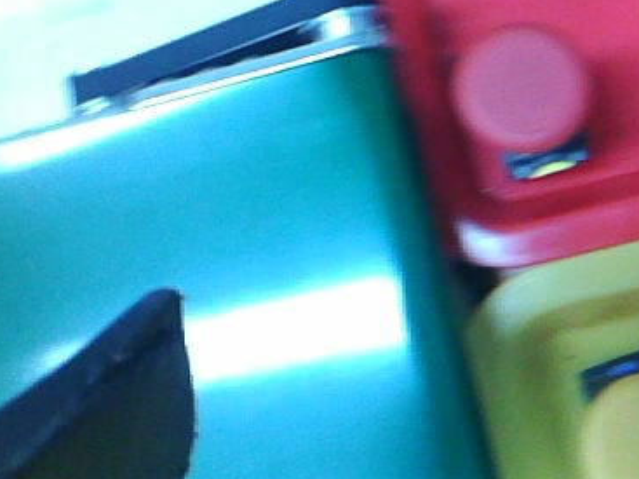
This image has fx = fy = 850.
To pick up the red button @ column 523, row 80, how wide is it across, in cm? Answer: 3.7 cm
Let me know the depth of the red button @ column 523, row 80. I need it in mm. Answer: 229 mm
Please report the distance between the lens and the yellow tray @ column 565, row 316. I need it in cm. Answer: 27.3 cm
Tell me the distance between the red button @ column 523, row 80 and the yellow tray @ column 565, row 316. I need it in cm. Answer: 8.7 cm
